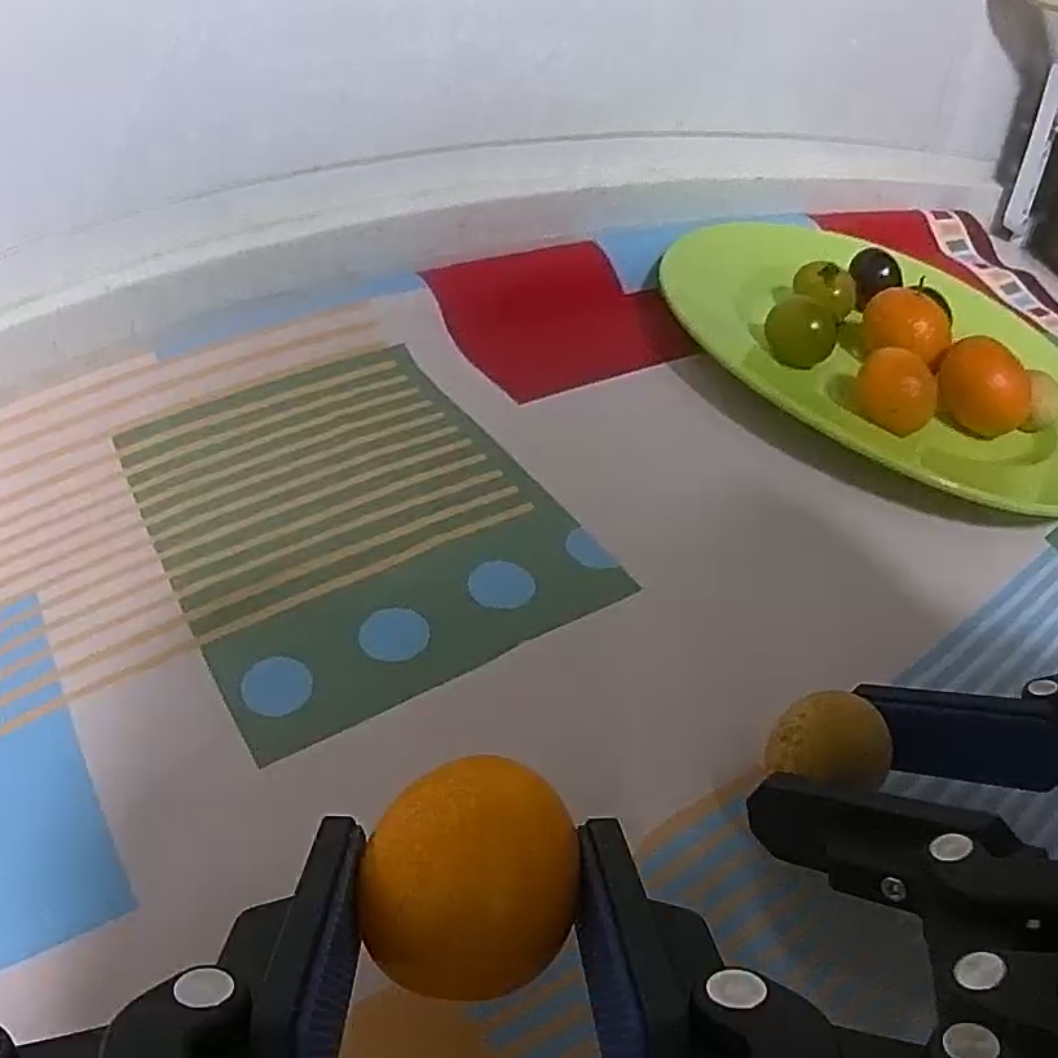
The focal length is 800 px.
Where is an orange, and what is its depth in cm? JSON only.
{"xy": [468, 877], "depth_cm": 9.8}
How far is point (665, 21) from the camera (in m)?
0.258
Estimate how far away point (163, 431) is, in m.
0.233
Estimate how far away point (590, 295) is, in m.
0.290
